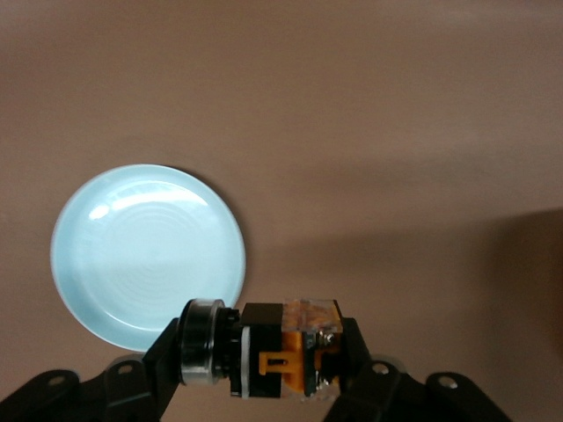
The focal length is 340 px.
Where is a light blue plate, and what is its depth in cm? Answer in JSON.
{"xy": [145, 242], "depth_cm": 34.1}
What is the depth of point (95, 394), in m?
0.105
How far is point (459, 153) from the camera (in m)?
0.348
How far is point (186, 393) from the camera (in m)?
0.361
